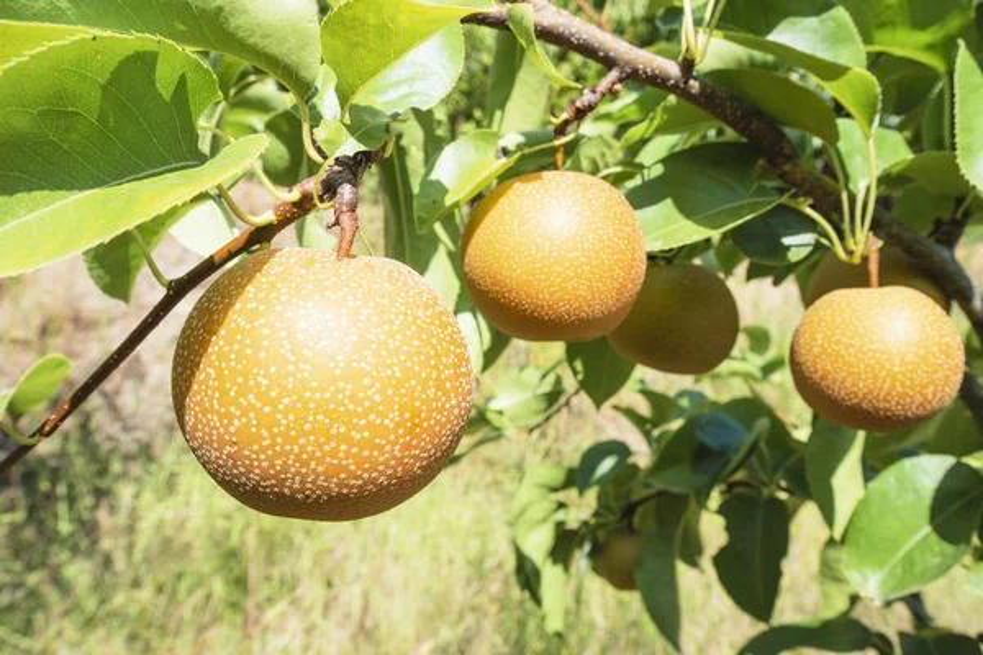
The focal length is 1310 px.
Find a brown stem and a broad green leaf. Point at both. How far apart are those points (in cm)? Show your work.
Brown stem: at (587, 107), depth ~ 50.4 cm
Broad green leaf: at (826, 76), depth ~ 53.0 cm
Difference in the image plane ~ 10.0 cm
Depth difference = 53.0 - 50.4 = 2.6 cm
Straight-line distance = sqrt(difference in the image plane**2 + depth difference**2) = sqrt(10.0**2 + 2.6**2) = 10.3 cm
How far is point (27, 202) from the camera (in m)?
0.35
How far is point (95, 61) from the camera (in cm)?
35.9
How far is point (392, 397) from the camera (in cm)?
38.1
